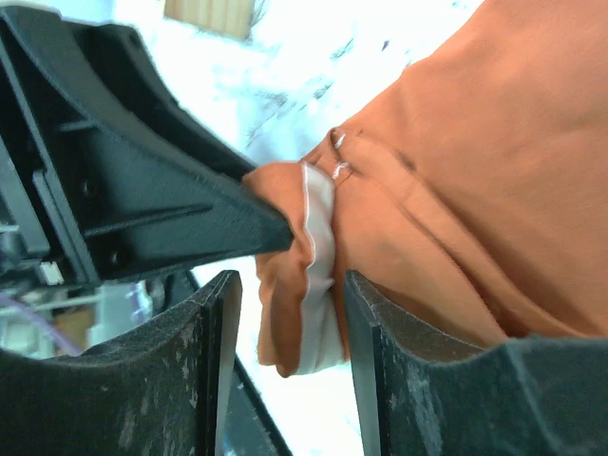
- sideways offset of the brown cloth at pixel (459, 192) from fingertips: 5 cm to the right.
